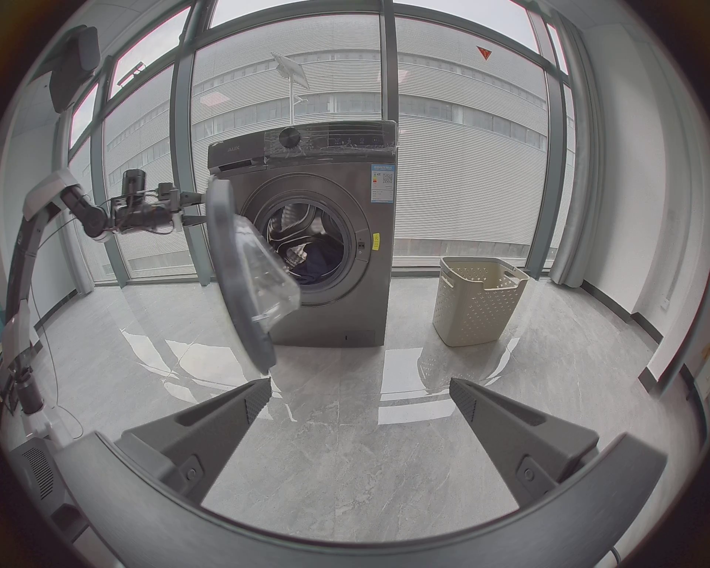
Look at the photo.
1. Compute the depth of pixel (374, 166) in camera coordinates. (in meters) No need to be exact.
The estimated depth of pixel (374, 166) from the camera is 0.48 m.
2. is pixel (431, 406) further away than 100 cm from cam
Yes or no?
no
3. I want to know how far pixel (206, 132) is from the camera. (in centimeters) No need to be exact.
The camera is separated from pixel (206, 132) by 93 cm.
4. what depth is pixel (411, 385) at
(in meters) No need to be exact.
The camera sees pixel (411, 385) at a depth of 0.65 m.
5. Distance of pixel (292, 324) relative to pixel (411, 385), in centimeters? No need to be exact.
The estimated distance from pixel (292, 324) to pixel (411, 385) is 53 cm.
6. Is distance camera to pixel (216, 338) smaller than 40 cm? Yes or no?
no
